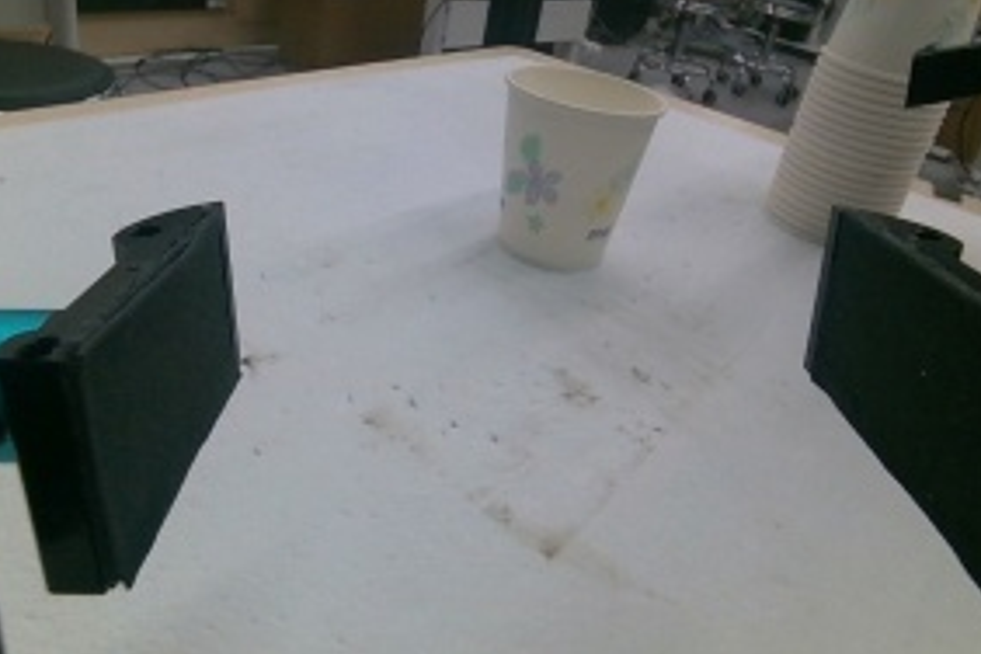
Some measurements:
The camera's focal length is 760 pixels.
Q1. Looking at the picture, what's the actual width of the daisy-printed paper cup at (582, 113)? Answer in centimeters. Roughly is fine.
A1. 6 cm

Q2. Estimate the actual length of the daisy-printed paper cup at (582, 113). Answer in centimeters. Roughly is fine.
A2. 10 cm

